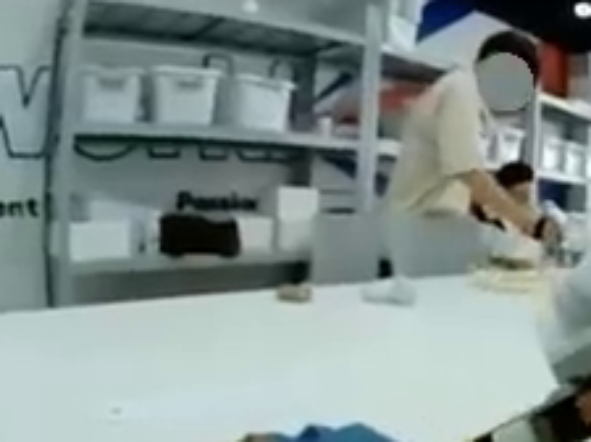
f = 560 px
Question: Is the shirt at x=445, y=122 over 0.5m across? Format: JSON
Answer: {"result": false}

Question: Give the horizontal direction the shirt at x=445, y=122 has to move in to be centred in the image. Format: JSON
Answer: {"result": "left"}

